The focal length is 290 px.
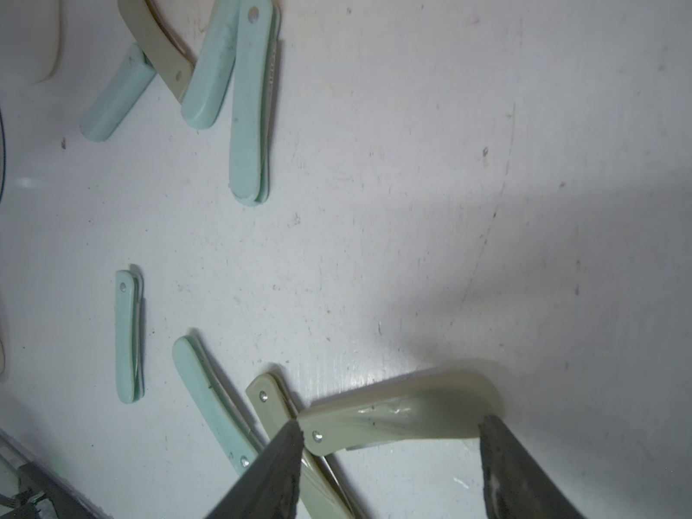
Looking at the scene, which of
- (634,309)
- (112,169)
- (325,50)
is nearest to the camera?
(634,309)

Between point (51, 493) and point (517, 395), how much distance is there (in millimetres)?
449

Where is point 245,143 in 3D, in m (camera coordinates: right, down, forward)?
(-0.051, -0.055, 0.151)

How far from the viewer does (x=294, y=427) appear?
92 mm

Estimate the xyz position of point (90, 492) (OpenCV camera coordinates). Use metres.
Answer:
(-0.234, 0.199, 0.275)

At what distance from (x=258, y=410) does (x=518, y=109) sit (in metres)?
0.17

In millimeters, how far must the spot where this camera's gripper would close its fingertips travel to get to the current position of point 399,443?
36

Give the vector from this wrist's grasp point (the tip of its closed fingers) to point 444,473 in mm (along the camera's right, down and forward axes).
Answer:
(29, 26, 18)

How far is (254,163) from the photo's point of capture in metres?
0.15

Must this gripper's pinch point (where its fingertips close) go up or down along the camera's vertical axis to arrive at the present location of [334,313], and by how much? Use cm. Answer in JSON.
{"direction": "up", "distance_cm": 2.9}

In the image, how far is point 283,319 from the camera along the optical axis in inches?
5.93

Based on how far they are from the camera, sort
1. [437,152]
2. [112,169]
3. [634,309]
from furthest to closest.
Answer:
[112,169]
[437,152]
[634,309]

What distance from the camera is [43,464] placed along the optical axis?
325 mm

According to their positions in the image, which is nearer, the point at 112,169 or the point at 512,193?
the point at 512,193

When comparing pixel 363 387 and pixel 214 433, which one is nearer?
pixel 363 387

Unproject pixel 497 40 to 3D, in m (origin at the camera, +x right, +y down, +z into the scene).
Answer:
(0.052, -0.070, 0.099)

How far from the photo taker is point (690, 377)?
0.249ft

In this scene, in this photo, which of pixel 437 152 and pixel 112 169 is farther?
pixel 112 169

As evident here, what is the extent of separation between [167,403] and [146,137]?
6.81 inches

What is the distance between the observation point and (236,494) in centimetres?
6.6

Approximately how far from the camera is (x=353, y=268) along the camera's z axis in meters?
0.13

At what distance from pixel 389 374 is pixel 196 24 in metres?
0.21

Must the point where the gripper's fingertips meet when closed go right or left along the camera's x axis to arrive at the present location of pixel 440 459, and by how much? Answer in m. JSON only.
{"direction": "right", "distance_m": 0.027}

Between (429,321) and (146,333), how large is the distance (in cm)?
20.8

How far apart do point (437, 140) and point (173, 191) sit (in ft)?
0.56

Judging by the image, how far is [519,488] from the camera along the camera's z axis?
6.4cm

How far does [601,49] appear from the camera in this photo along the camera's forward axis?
0.278 feet
